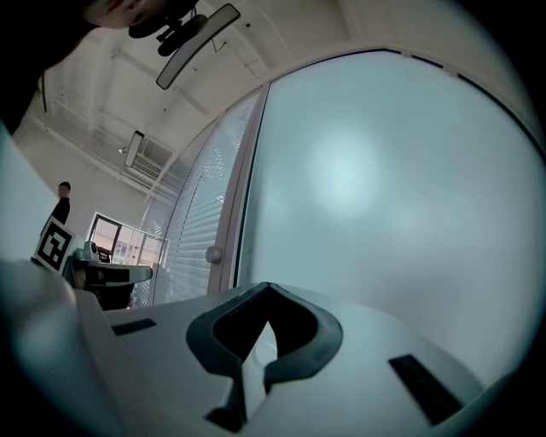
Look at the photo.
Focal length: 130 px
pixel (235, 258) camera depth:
21.2 centimeters.
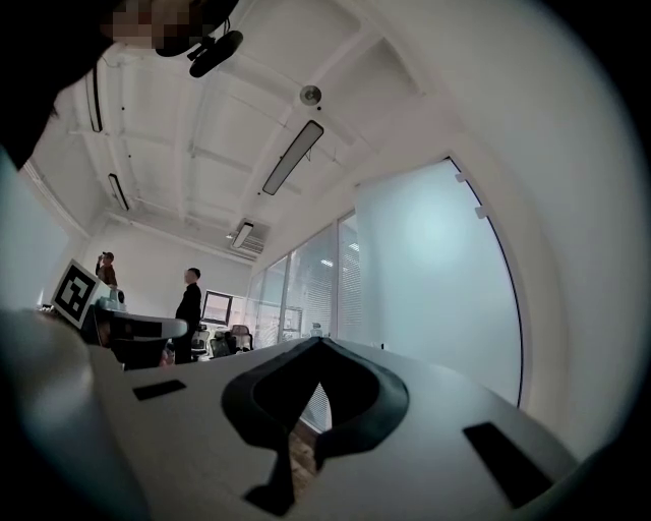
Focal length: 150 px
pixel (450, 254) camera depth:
83.5 centimeters.
